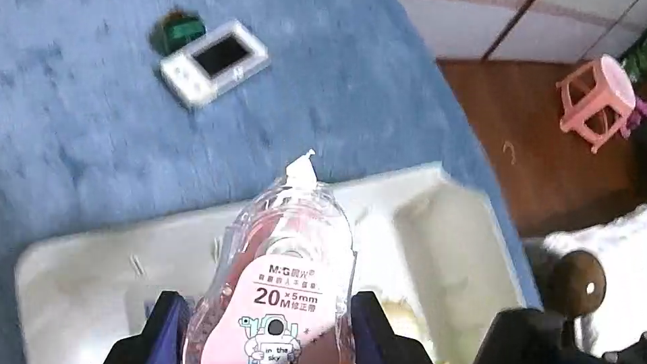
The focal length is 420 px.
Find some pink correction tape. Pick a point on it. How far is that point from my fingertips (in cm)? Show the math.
Where the fingertips would meet: pixel (263, 304), depth ≈ 13.1 cm
Pink correction tape: pixel (268, 343), depth ≈ 9.8 cm
Forward = object depth − fingertip depth = 9.8 − 13.1 = -3.3 cm
Right of the fingertips ≈ 0.1 cm
Down from the fingertips ≈ 0.1 cm
Total distance = √(forward² + right² + down²) = √((-3.3)² + 0.1² + 0.1²) = 3.3 cm
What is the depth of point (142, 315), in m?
0.278
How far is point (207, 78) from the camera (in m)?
0.339
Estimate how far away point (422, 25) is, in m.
1.131
